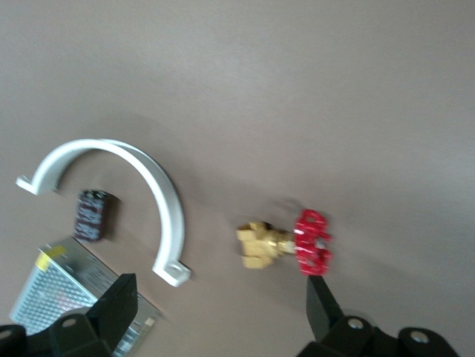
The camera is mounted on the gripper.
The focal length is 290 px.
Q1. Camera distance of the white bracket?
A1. roughly 10.5 inches

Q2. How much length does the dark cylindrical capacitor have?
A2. roughly 2.0 inches

